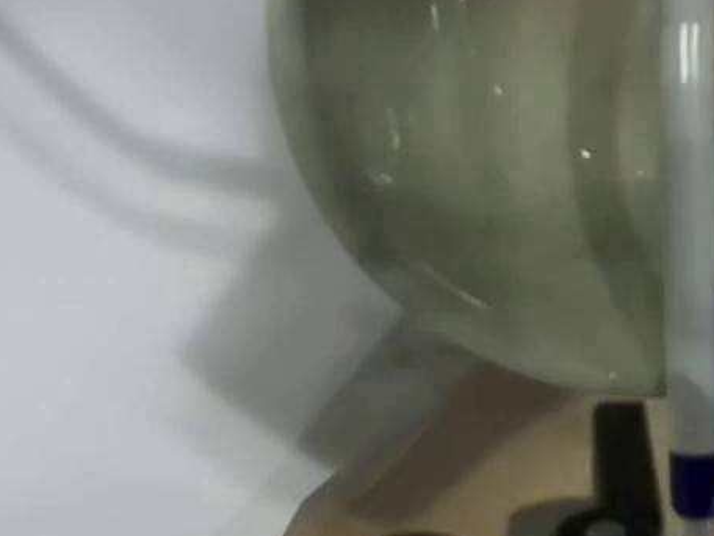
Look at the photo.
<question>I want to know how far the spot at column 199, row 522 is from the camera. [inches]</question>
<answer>About 12.9 in</answer>
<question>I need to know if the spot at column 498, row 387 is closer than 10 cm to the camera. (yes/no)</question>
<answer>No</answer>
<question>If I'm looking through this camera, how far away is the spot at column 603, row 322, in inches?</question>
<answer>About 8.7 in</answer>
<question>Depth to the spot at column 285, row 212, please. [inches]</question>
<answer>About 10.5 in</answer>
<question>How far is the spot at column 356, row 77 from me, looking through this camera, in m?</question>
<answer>About 0.189 m</answer>
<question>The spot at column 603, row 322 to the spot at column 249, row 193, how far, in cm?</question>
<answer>About 8.7 cm</answer>
